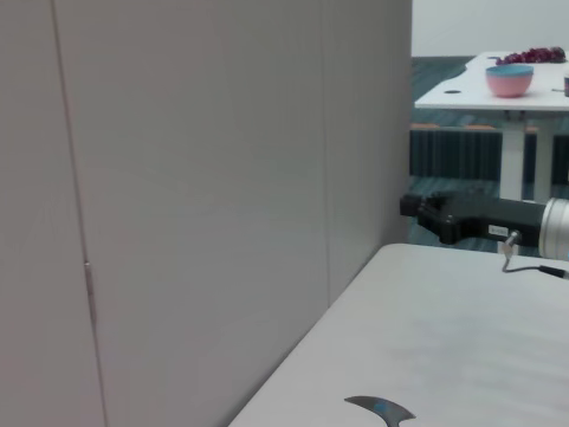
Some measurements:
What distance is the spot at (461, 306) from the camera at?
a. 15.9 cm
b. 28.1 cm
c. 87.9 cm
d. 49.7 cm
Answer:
c.
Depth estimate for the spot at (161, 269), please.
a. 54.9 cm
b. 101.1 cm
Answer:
a.
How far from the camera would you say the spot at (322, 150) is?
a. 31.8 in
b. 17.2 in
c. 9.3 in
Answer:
a.
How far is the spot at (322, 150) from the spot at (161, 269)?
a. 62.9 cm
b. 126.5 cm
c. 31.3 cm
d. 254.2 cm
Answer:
c.
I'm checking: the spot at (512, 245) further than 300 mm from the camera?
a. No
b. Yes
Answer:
b.
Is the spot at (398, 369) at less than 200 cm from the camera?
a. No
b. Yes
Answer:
b.
